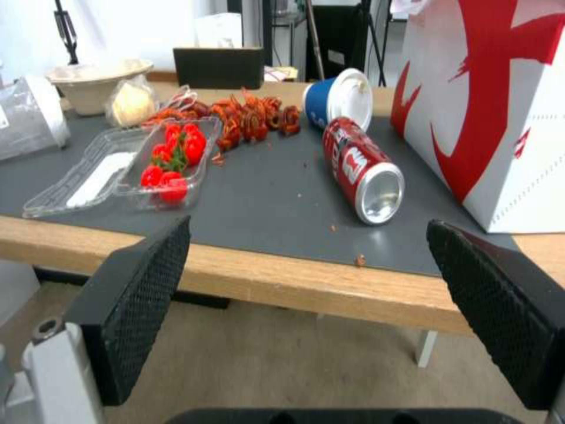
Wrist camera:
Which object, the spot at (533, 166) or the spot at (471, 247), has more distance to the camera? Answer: spot at (533, 166)
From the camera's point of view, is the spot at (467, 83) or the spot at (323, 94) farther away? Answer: spot at (323, 94)
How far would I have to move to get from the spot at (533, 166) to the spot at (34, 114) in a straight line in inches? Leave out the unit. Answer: 24.8
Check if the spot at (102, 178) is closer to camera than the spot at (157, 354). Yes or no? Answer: yes
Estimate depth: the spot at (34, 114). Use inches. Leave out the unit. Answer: 16.3
